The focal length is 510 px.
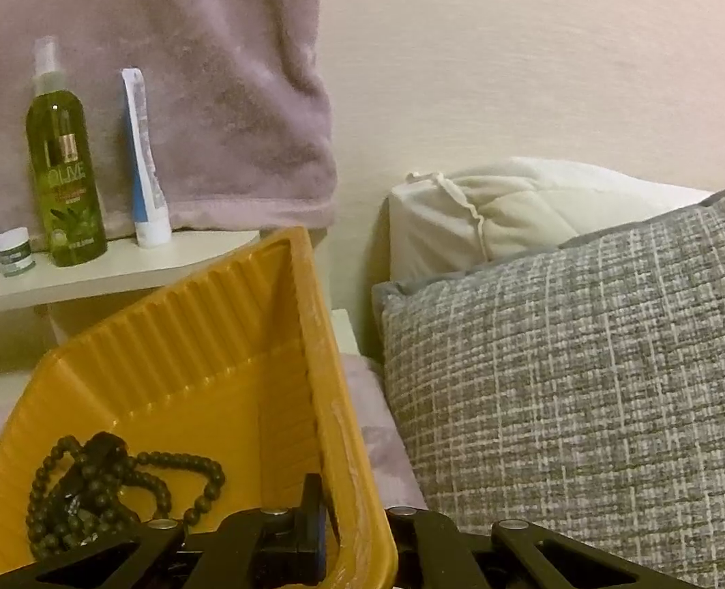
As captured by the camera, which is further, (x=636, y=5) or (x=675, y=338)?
(x=636, y=5)

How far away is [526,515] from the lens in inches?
8.27

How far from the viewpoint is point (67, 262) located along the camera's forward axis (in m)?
0.345

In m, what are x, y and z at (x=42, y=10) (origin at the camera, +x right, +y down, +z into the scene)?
(-0.240, -0.234, 0.295)

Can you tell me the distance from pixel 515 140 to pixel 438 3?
14.7 centimetres

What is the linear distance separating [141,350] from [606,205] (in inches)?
13.06

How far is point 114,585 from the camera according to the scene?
58mm

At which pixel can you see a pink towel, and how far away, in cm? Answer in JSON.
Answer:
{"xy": [97, 44], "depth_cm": 32.0}

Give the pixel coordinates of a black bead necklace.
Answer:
[97,495]

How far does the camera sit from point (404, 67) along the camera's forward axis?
41.5 cm

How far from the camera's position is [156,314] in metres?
0.307

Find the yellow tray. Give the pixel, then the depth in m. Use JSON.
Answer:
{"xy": [200, 372], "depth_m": 0.318}

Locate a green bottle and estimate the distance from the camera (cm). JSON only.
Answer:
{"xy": [63, 167], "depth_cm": 32.0}

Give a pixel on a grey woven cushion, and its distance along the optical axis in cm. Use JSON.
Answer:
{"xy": [643, 385], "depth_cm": 19.8}

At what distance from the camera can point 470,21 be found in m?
0.405

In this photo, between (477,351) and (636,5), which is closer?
(477,351)

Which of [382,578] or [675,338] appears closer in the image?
[382,578]

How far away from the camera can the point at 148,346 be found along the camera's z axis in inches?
12.12

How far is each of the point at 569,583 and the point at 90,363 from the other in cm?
31.6

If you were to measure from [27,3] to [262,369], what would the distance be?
347 millimetres

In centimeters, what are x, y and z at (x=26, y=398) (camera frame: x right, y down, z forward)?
(-20.8, 5.8, 26.3)

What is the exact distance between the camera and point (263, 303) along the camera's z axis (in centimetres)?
32.1
